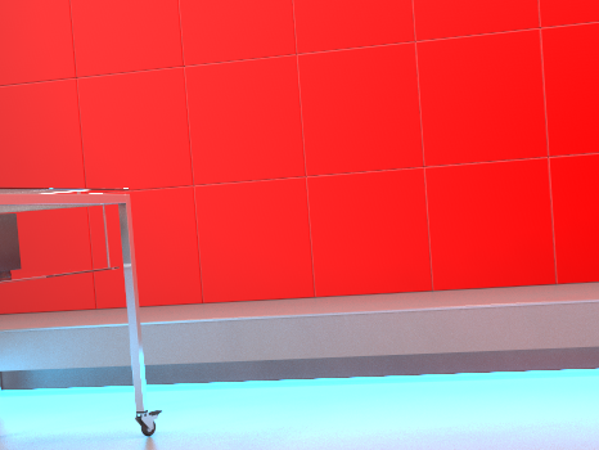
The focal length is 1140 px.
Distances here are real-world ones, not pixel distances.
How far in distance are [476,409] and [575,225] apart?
55.5 inches

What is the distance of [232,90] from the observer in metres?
4.82

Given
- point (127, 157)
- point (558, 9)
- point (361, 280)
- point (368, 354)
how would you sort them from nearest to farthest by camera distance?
point (368, 354) → point (558, 9) → point (361, 280) → point (127, 157)

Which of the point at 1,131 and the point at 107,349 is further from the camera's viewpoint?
the point at 1,131

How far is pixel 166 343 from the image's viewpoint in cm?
407

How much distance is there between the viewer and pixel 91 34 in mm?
5024

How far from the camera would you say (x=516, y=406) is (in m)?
3.17

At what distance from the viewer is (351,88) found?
4650 millimetres

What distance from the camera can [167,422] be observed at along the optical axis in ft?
11.2

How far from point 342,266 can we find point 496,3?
1220 mm

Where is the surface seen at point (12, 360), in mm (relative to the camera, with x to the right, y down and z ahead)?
(-1041, 497, 4269)

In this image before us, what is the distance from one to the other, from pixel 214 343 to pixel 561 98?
163 cm

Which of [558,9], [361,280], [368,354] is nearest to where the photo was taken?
[368,354]

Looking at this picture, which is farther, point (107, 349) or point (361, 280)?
point (361, 280)

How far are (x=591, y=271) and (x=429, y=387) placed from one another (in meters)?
1.05

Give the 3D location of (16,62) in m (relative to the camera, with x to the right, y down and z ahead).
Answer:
(-1.22, -0.70, 5.15)

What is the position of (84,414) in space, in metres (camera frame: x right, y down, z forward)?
(-0.69, 0.61, 3.72)

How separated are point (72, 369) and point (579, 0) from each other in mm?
2392

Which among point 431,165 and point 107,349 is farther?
point 431,165

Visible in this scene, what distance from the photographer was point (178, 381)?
4274mm

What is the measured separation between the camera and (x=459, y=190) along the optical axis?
4.51 m

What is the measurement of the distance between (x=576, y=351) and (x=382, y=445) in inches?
48.8

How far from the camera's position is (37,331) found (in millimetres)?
4232
